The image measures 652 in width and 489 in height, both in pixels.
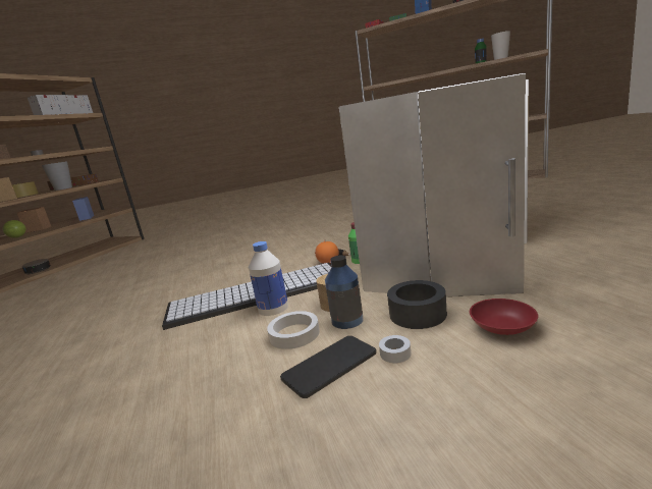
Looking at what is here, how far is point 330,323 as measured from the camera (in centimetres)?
74.2

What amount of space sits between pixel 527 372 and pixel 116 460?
0.571 m

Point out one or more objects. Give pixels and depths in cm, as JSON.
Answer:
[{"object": "bowl", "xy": [503, 316], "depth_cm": 66.4}, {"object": "phone", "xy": [327, 366], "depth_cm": 59.7}, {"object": "bottle", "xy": [343, 294], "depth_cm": 69.1}]

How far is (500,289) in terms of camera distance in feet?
2.433

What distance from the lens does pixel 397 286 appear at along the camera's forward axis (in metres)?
0.745

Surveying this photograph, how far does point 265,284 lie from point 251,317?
0.088m

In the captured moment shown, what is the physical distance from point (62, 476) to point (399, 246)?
650 millimetres

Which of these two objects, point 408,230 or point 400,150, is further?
point 408,230

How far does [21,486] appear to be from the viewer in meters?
0.469

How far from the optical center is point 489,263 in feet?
2.391

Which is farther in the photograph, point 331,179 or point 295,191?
point 331,179

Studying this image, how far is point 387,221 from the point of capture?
77.4cm

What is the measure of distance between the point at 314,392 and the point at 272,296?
293mm

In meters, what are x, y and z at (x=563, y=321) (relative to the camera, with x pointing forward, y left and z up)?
(0.629, -0.404, -0.131)

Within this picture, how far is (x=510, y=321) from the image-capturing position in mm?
646

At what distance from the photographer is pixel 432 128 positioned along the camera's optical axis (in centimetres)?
67.0

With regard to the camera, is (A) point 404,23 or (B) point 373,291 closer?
(B) point 373,291

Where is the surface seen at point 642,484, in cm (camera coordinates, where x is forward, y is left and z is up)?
(35.7, -30.5, -23.2)
